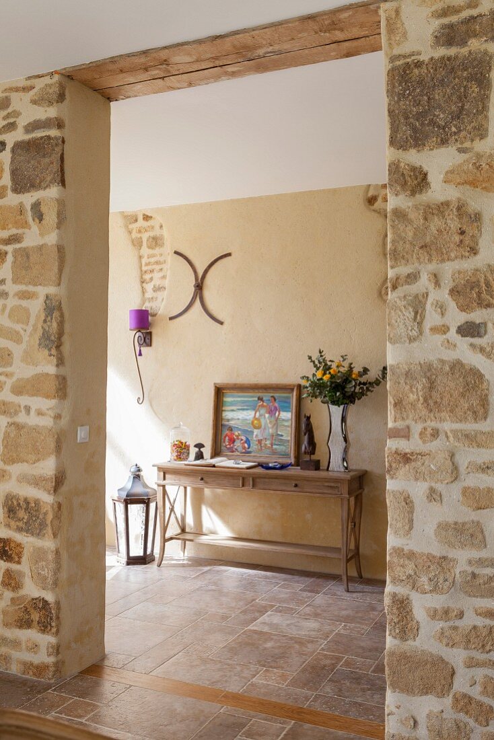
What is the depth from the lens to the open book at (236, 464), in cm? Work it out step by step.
Edges: (215, 463), (257, 466)
Physical span parallel to the image plane: about 31.7 cm
Apparent span = sqrt((257 - 215)^2 + (466 - 463)^2) = 42 px
Focal length: about 670 px
Distance = focal length * physical span / apparent span = 670 * 31.7 / 42 = 505.7 cm
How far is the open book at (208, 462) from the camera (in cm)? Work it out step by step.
Edges: (185, 465), (228, 460)
Physical span parallel to the image plane: about 32.6 cm
Apparent span = sqrt((228 - 185)^2 + (465 - 460)^2) = 43 px
Distance = focal length * physical span / apparent span = 670 * 32.6 / 43 = 508.0 cm
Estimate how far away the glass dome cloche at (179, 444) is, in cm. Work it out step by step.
Edges: (180, 423), (179, 462)
Physical span parallel to the image plane: about 30.9 cm
Apparent span = sqrt((180 - 179)^2 + (462 - 423)^2) = 39 px
Distance = focal length * physical span / apparent span = 670 * 30.9 / 39 = 530.8 cm
